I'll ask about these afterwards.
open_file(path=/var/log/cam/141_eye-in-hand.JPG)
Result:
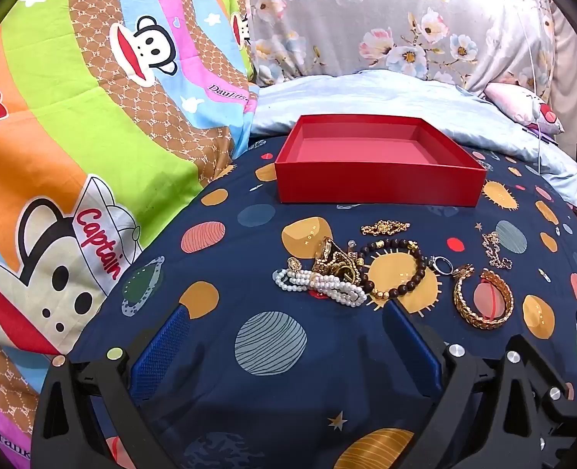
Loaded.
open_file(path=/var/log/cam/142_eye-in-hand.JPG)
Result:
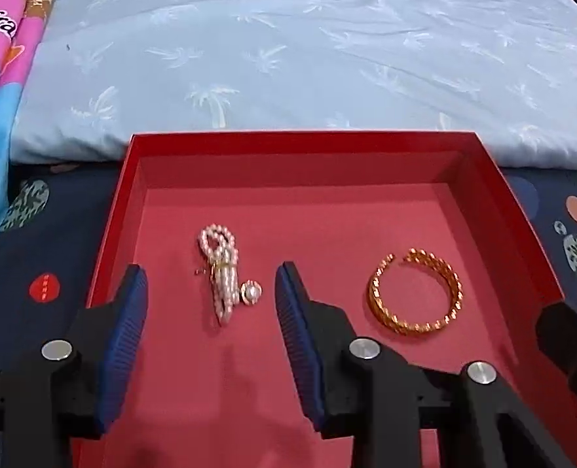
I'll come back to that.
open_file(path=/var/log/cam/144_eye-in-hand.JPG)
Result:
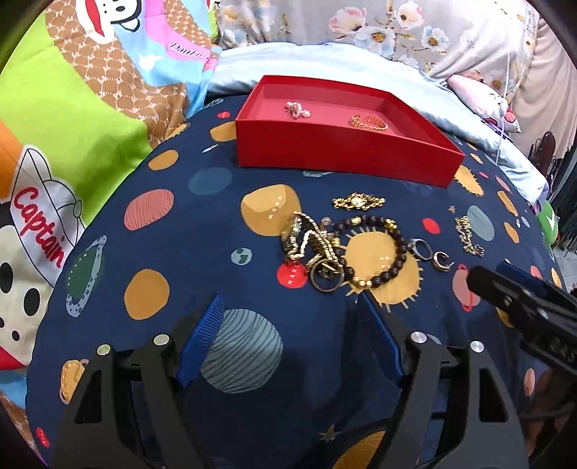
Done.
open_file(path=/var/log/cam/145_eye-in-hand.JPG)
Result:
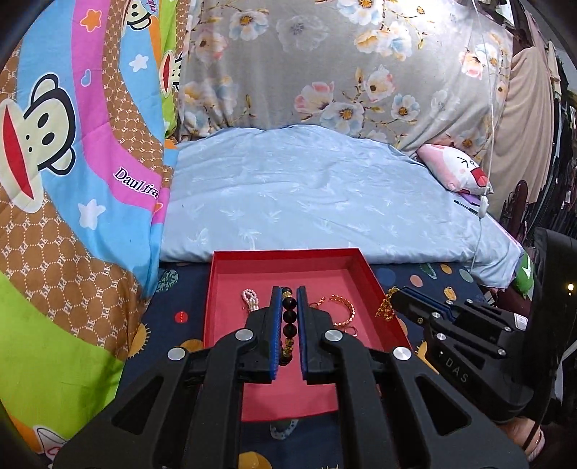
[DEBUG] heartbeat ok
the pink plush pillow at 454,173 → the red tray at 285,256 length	95 cm.
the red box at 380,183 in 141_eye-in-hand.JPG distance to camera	23 cm.
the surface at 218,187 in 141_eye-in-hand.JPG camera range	32 cm.
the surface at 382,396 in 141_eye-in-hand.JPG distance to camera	10 cm.
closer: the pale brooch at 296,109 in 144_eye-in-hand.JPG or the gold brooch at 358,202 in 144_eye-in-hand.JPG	The gold brooch.
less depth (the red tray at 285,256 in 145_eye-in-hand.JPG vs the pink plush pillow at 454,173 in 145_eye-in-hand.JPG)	The red tray.
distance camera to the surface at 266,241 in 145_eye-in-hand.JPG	38 cm.
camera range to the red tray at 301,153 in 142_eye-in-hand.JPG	26 cm.
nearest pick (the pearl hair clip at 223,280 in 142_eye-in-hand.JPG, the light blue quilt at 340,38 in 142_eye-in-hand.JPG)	The pearl hair clip.
